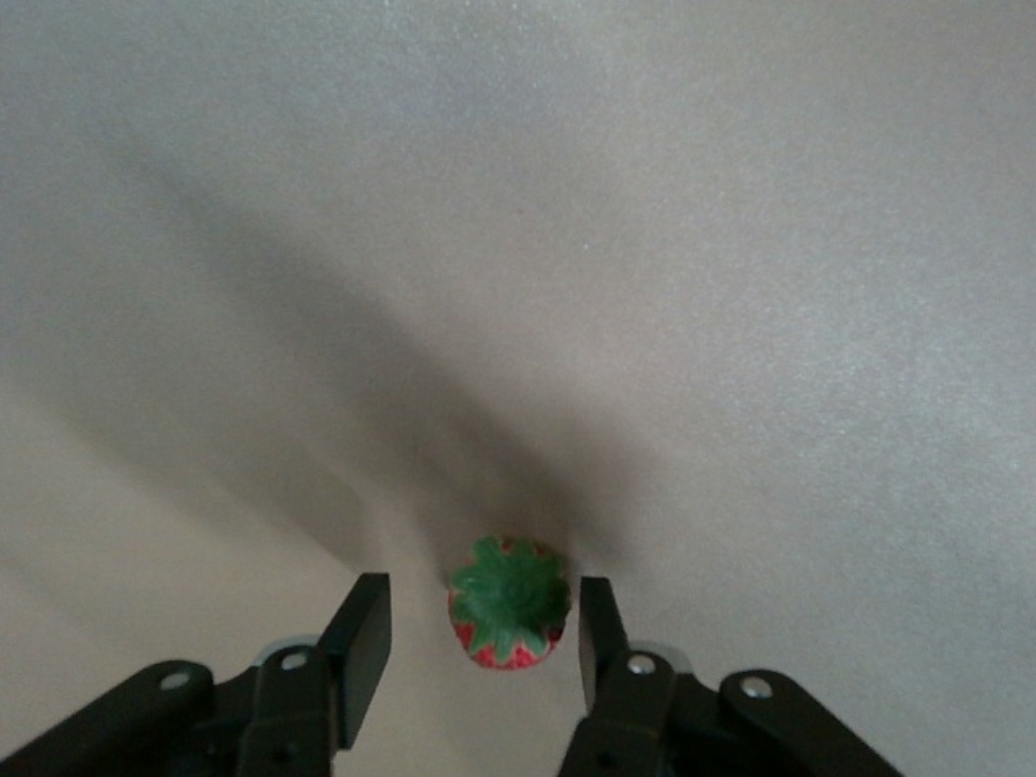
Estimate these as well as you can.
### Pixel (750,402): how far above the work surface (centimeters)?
0.0 cm

